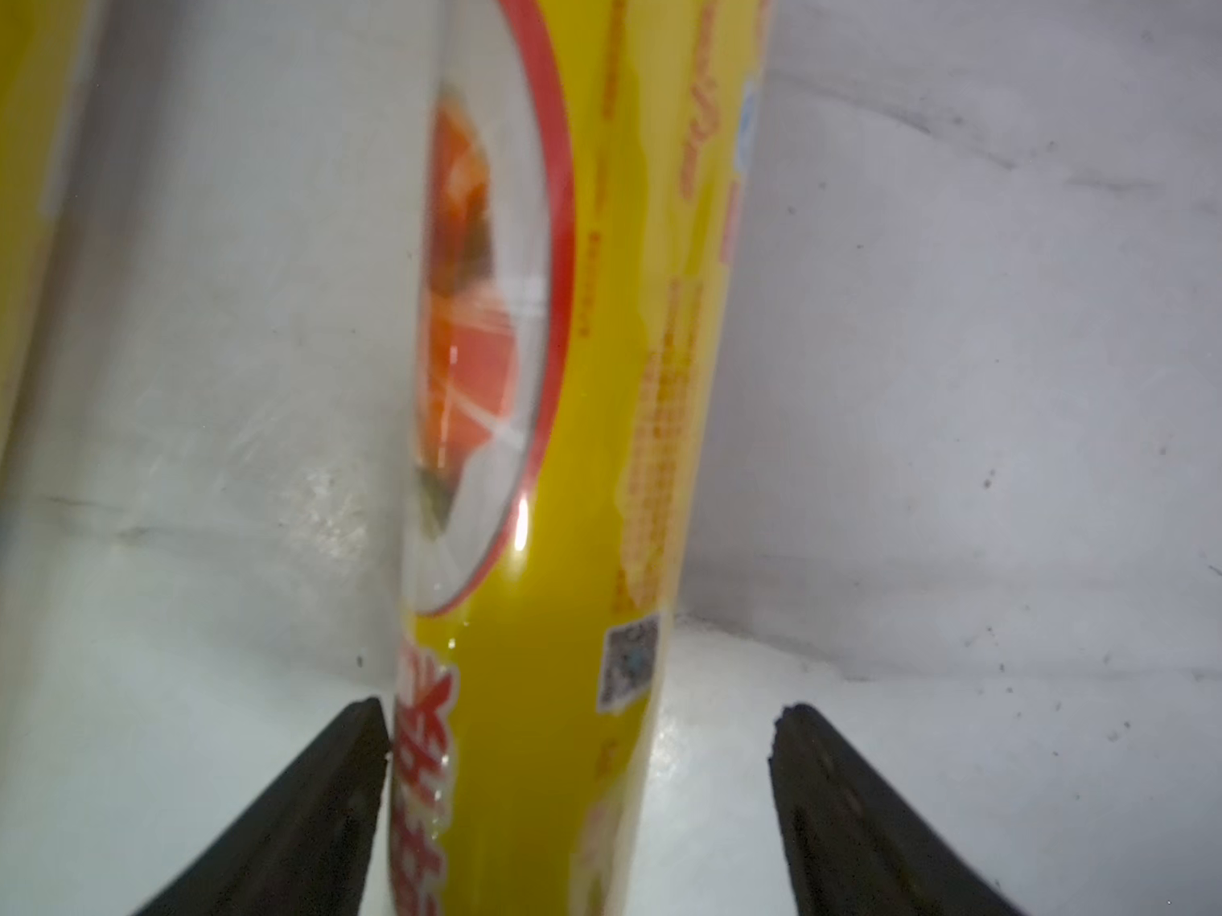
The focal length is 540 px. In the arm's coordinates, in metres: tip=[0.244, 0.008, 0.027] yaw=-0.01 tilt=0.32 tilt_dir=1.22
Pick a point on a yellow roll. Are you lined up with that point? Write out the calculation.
Yellow roll: at (564, 371)
Where the gripper would land: (589, 734)
Error right in the image ≈ -0.006 m
Error up in the image ≈ 0.061 m
Image right, in the arm's axes = (cos(yaw), sin(yaw)) = (cos(-0.01), sin(-0.01)) = (1.000, -0.010)
Image up, in the arm's axes = (-sin(yaw), cos(yaw)) = (0.010, 1.000)
Move = error right × image right + error up × image up = -0.006 × (1.000, -0.010) + 0.061 × (0.010, 1.000) = (-0.005, 0.061) m
New position = tip + move = (0.244, 0.008) + (-0.005, 0.061) = (0.239, 0.069) m
Length of the move = √((-0.005)² + 0.061²) = 0.061 m
Lined up (within 0.02 m)? 0.061 ≥ 0.02, so no
